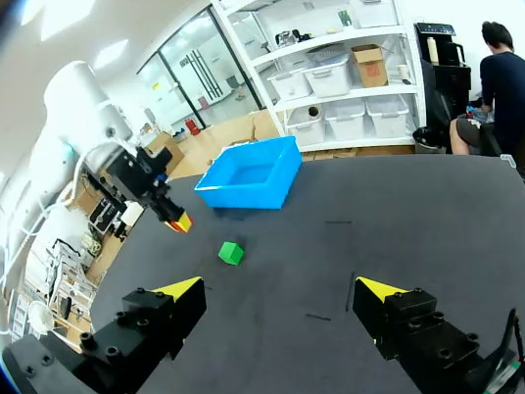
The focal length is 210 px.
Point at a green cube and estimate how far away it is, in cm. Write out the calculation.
Pixel: (229, 253)
Edge pixels: (220, 246), (241, 260)
Apparent span = sqrt((241 - 220)**2 + (260 - 246)**2) = 25 px
True span ~ 4.5 cm
Distance = focal length * true span / apparent span = 210 * 4.5 / 25 = 37.8 cm
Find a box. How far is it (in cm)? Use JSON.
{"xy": [249, 189], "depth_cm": 39.7}
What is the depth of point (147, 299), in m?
0.064
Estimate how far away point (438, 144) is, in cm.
106.0
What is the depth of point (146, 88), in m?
3.268
